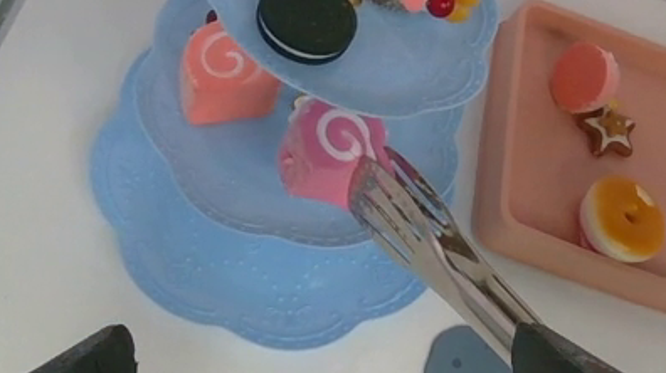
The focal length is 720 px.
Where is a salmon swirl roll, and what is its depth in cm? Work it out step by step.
Pixel: (221, 76)
Edges: (185, 52), (250, 118)
Span in the image = √((250 − 185)² + (118 − 52)²) = 93 px
True span ≈ 5.2 cm
Depth = focal length × true span ÷ span in the image = 720 × 5.2 ÷ 93 = 40.3 cm
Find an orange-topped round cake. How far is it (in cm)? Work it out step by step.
Pixel: (621, 219)
Edges: (579, 220), (663, 220)
Span in the image = 663 − 579 = 84 px
True span ≈ 6.7 cm
Depth = focal length × true span ÷ span in the image = 720 × 6.7 ÷ 84 = 57.4 cm
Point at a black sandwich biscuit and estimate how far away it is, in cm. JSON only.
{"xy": [306, 19], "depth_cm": 32.5}
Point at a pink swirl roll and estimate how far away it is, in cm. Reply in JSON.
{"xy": [330, 152], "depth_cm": 39.3}
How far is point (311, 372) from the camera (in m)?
0.498
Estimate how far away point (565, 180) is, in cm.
58.4
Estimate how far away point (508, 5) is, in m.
0.653
